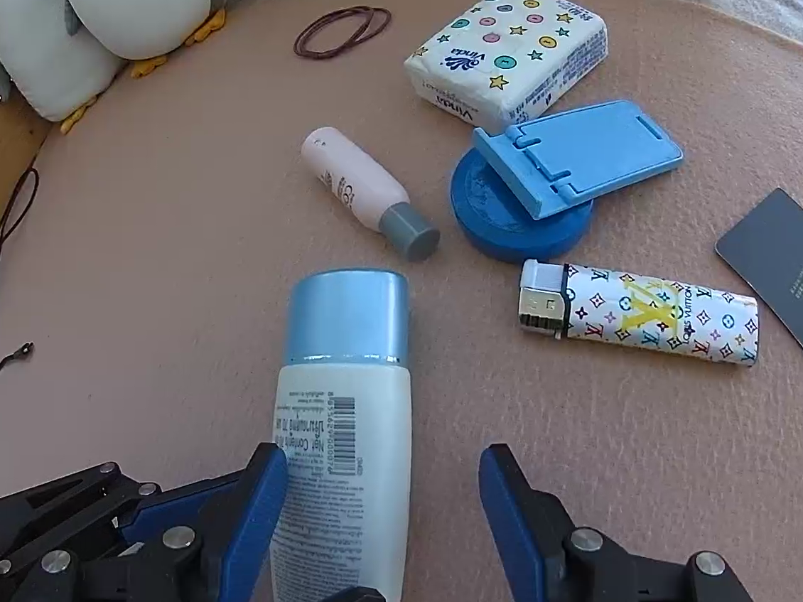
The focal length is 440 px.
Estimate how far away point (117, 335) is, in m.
0.209
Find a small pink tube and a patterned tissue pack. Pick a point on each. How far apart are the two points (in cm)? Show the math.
Small pink tube: pixel (352, 175), depth: about 15.3 cm
Patterned tissue pack: pixel (503, 60), depth: about 13.3 cm
Gap in the image plane: about 7.0 cm
Depth gap = 15.3 - 13.3 = 2.0 cm
Straight-line distance = sqrt(gap in the image plane^2 + depth gap^2) = sqrt(7.0^2 + 2.0^2) = 7.3 cm
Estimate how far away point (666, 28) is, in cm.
14.2
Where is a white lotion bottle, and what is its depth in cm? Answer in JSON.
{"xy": [341, 423], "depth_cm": 11.9}
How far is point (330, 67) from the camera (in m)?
0.205
